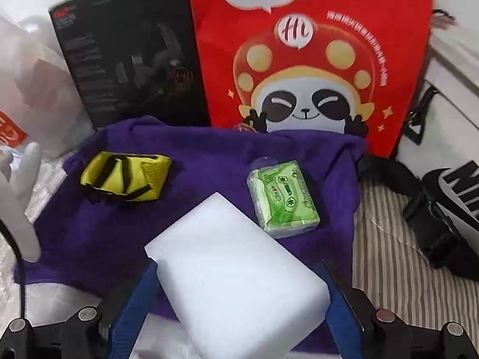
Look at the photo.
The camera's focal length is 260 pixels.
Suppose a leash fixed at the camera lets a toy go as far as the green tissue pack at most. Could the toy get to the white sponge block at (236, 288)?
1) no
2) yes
2) yes
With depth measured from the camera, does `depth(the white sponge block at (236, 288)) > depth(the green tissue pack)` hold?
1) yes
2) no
2) no
